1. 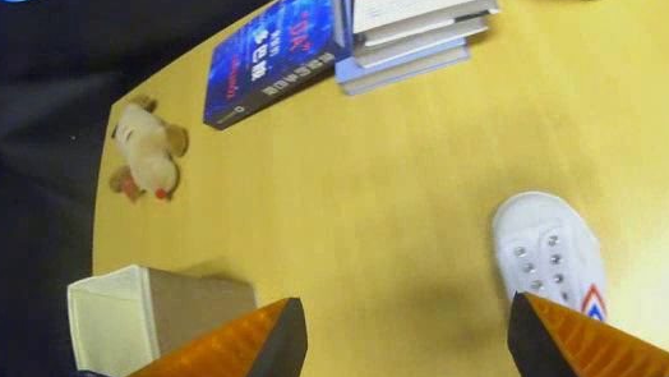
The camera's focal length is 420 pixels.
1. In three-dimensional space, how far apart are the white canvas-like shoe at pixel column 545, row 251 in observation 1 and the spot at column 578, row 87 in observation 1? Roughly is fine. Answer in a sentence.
In the real scene, the white canvas-like shoe at pixel column 545, row 251 in observation 1 and the spot at column 578, row 87 in observation 1 are separated by 21cm, point to point.
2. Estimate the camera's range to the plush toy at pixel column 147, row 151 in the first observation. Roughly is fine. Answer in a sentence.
From where the picture was taken, the plush toy at pixel column 147, row 151 in the first observation is about 65cm away.
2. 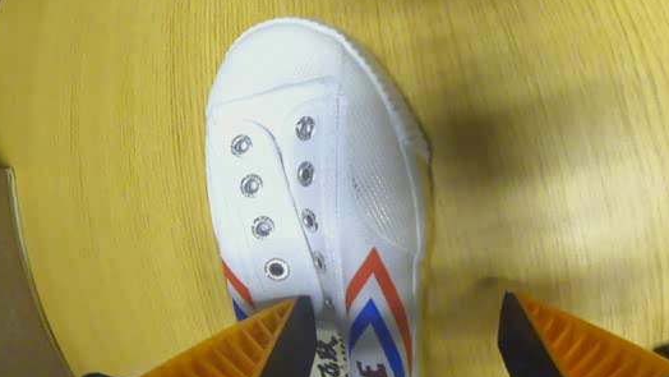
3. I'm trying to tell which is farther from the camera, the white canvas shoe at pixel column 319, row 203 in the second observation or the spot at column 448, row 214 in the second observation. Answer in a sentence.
For the white canvas shoe at pixel column 319, row 203 in the second observation versus the spot at column 448, row 214 in the second observation, the deeper object is the spot at column 448, row 214 in the second observation.
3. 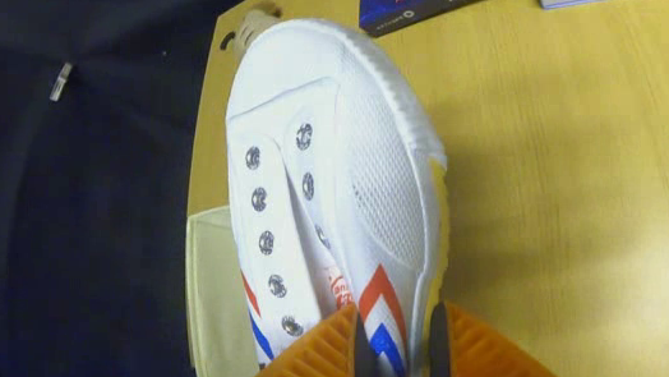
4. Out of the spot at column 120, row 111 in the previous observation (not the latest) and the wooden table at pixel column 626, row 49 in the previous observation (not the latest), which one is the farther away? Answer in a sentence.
Ranking the spot at column 120, row 111 in the previous observation (not the latest) and the wooden table at pixel column 626, row 49 in the previous observation (not the latest) by depth, the farther comes out as the spot at column 120, row 111 in the previous observation (not the latest).
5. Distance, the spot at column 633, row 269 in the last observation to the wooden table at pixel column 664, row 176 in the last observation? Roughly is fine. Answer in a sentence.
The distance separating the spot at column 633, row 269 in the last observation and the wooden table at pixel column 664, row 176 in the last observation is roughly 10cm.
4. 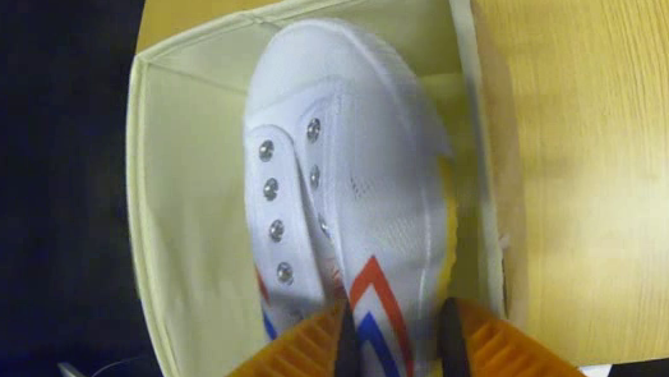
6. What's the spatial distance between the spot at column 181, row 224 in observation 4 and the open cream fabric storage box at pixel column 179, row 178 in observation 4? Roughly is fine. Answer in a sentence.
The Euclidean distance from the spot at column 181, row 224 in observation 4 to the open cream fabric storage box at pixel column 179, row 178 in observation 4 measures 3cm.
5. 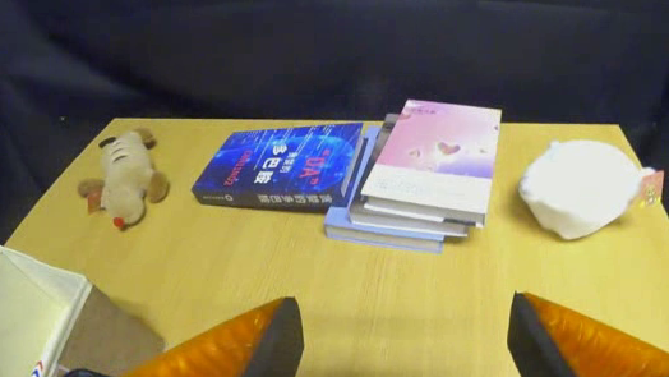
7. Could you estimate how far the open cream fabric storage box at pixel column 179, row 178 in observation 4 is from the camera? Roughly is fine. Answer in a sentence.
Looking through the camera, the open cream fabric storage box at pixel column 179, row 178 in observation 4 is about 26cm away.
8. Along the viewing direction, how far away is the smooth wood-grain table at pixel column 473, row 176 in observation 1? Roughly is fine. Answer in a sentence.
Measured from the camera, the smooth wood-grain table at pixel column 473, row 176 in observation 1 is 40cm away.
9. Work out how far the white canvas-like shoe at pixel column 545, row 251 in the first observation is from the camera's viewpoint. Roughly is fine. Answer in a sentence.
The image puts the white canvas-like shoe at pixel column 545, row 251 in the first observation at a depth of 29cm.
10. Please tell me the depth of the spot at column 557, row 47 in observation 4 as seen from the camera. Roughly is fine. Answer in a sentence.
The depth at the spot at column 557, row 47 in observation 4 is 26cm.
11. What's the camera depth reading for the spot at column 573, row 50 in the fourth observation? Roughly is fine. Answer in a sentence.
The spot at column 573, row 50 in the fourth observation appears at a camera distance of 26cm.
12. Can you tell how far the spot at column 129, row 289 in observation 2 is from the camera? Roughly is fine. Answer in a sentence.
The depth at the spot at column 129, row 289 in observation 2 is 26cm.
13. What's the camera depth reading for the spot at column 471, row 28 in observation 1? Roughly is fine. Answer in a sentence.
The z-distance from the camera to the spot at column 471, row 28 in observation 1 is 40cm.
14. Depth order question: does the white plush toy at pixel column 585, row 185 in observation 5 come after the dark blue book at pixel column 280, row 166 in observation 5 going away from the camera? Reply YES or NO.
NO
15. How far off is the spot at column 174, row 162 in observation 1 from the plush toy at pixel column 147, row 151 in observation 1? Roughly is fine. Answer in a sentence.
As the crow flies, the plush toy at pixel column 147, row 151 in observation 1 to the spot at column 174, row 162 in observation 1 is 5cm.
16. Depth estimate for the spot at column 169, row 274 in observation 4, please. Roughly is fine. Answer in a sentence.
The image puts the spot at column 169, row 274 in observation 4 at a depth of 25cm.
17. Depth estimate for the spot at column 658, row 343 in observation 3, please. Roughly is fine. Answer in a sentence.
The spot at column 658, row 343 in observation 3 has a depth from the camera of 27cm.
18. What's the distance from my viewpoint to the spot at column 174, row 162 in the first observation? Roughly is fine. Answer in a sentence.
The spot at column 174, row 162 in the first observation has a depth from the camera of 68cm.
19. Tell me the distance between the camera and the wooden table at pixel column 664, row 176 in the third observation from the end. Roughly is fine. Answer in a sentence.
Looking through the camera, the wooden table at pixel column 664, row 176 in the third observation from the end is about 30cm away.
